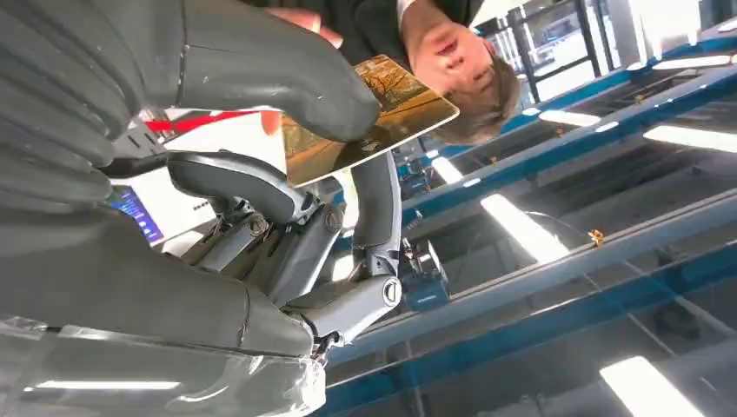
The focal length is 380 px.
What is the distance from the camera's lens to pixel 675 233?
2.18 m

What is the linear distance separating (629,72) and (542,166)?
248.1 cm

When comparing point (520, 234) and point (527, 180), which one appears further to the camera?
point (527, 180)

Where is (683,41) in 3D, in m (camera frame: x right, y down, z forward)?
(4.108, -2.226, 4.865)

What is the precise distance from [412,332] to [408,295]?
307mm

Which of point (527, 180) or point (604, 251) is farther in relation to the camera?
point (527, 180)

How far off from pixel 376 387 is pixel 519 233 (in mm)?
1506

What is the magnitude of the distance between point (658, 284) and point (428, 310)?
131.2 cm

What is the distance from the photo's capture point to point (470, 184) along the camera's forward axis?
13.415ft

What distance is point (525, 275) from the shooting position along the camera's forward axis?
2285 mm

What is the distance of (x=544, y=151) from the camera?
13.064ft

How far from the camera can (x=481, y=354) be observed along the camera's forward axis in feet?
7.24

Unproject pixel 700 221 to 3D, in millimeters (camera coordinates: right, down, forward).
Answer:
(1924, 60, 2156)

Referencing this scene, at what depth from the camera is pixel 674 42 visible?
488.0 centimetres

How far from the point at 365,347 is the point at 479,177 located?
7.899 ft

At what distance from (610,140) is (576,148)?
35.3cm

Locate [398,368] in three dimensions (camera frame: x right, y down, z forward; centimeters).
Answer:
(17.7, 93.9, 224.0)

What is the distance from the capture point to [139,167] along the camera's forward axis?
113.5cm

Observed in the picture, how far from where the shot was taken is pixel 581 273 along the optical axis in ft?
7.41

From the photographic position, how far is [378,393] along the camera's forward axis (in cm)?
227.6
